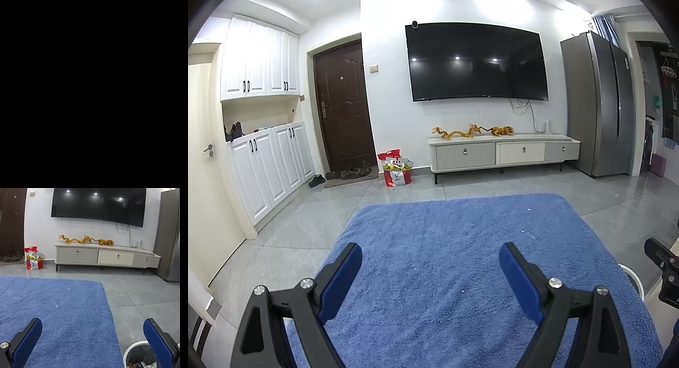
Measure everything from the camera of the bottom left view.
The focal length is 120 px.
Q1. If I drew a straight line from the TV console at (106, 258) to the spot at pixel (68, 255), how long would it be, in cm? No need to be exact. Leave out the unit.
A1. 57

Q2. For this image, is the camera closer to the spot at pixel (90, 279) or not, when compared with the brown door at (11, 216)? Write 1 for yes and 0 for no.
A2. 1

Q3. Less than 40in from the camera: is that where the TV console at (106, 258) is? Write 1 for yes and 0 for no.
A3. 0

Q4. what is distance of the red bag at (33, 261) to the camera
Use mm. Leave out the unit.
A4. 1770

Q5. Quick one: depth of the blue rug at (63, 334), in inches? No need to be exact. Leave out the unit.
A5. 10

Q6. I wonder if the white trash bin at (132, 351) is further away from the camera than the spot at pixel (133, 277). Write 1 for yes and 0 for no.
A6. 0

